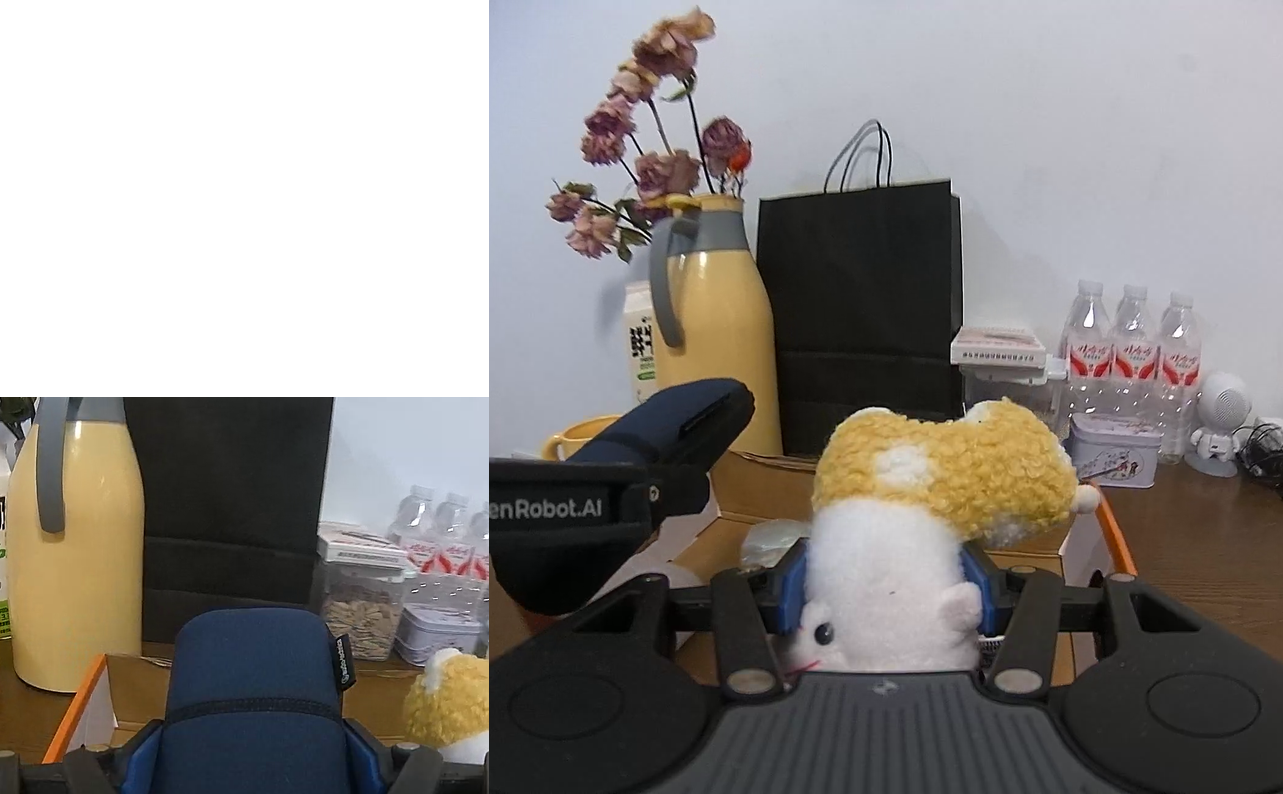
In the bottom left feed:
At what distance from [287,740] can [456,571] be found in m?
0.547

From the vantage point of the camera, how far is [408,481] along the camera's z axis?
1.918 ft

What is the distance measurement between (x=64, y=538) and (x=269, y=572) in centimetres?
24.2

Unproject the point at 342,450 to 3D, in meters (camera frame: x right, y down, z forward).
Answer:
(0.135, -0.205, 0.570)

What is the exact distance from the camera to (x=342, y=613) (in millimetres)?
507

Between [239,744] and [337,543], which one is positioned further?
[337,543]

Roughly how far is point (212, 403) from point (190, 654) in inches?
15.24

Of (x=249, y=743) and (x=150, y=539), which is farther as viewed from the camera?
(x=150, y=539)

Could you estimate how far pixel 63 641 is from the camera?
1.192 ft

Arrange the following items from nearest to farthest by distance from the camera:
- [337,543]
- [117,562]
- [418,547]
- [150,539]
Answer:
[117,562] < [337,543] < [150,539] < [418,547]

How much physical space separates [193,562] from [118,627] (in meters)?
0.137

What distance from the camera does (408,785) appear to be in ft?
0.257

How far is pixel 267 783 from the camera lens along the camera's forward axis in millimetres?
108

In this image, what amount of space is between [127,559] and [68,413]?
5.67 inches

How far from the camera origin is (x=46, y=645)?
363mm

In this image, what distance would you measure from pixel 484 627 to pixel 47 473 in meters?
0.653

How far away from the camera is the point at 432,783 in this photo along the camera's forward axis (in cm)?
7.8

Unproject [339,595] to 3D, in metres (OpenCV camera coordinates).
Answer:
(0.113, -0.001, 0.505)

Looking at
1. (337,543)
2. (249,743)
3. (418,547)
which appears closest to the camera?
(249,743)

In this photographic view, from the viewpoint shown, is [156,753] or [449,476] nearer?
[156,753]

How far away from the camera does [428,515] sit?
58.0 cm

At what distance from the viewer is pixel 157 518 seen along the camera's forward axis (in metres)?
0.490

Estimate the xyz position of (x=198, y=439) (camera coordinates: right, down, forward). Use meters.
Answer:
(-0.052, -0.177, 0.465)
